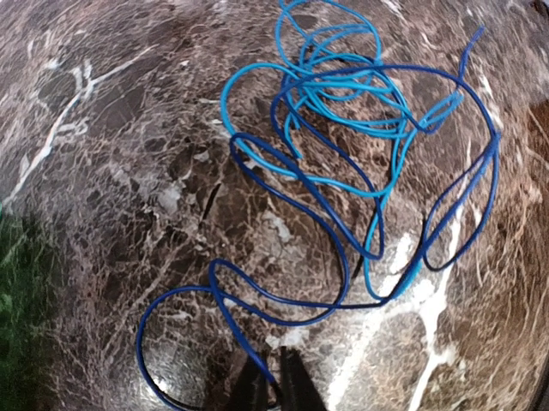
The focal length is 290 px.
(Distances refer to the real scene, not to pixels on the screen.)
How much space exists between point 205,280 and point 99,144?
0.087m

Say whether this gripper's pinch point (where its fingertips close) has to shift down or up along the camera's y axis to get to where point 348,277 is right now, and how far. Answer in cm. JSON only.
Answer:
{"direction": "up", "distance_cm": 2.5}

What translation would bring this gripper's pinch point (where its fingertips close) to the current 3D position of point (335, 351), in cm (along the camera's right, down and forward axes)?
(2.7, 0.8, 2.0)

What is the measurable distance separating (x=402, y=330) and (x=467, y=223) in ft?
0.214

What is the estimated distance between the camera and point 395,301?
0.389ft

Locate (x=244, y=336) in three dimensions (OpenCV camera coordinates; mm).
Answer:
(-10, 53, 113)

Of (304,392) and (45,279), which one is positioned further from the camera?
(45,279)

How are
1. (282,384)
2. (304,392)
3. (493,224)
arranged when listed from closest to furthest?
(304,392) < (282,384) < (493,224)

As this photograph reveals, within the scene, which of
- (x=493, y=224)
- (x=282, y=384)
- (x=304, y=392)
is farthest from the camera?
(x=493, y=224)

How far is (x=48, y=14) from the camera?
15.8cm

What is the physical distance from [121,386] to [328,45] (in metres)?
0.207

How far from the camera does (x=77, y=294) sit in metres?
0.112

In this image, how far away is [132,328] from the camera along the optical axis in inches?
4.35

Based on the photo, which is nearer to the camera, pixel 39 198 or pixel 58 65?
pixel 39 198

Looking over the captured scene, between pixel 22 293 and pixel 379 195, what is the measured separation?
0.183 meters

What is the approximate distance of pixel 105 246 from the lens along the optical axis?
119 mm

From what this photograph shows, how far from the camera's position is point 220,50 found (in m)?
0.148

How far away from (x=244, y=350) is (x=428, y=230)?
100 millimetres

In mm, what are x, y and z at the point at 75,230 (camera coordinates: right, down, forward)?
(-91, 11, 119)

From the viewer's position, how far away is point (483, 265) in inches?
4.89

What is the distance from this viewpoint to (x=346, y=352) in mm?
112

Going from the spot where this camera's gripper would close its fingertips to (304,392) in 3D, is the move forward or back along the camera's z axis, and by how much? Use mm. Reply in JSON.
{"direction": "back", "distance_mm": 27}

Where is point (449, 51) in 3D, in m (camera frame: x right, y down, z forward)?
(0.130, -0.110, 0.161)

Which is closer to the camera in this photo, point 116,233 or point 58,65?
point 116,233

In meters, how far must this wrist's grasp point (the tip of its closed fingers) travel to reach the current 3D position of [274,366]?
0.021

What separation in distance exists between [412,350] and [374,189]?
0.256 feet

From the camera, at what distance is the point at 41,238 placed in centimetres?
11.7
